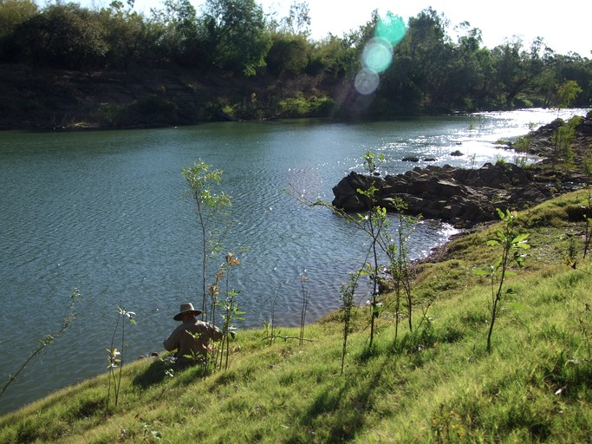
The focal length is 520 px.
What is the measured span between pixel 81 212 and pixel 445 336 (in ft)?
79.4

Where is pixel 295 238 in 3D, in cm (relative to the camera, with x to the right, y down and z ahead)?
(-4, 74, 2425)

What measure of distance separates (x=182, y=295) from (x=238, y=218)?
10040mm

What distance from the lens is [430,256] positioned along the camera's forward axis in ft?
69.3

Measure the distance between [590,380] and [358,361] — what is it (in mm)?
3817

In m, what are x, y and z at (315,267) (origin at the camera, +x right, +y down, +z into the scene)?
(0.78, 1.77, 20.41)

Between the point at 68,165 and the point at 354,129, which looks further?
the point at 354,129

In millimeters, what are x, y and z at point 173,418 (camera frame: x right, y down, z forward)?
(-1926, 3094, 8266)

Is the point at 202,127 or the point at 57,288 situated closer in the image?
the point at 57,288

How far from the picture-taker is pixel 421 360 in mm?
7746

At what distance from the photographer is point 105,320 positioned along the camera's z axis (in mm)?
15906

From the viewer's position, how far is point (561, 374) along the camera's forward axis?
5586mm

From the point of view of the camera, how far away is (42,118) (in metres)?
71.7

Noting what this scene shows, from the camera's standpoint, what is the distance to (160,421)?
8.26m

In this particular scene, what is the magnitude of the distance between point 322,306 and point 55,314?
837 centimetres

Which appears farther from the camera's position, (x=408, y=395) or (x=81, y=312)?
(x=81, y=312)

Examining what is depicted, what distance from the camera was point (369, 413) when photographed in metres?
6.50

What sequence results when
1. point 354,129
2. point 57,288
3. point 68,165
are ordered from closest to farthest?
point 57,288 → point 68,165 → point 354,129

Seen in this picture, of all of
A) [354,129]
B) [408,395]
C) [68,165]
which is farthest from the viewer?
[354,129]

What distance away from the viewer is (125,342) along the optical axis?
14688 millimetres

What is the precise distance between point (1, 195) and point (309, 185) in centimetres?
1943

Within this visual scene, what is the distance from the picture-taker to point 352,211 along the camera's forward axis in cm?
3005

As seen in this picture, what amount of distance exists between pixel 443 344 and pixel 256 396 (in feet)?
10.00
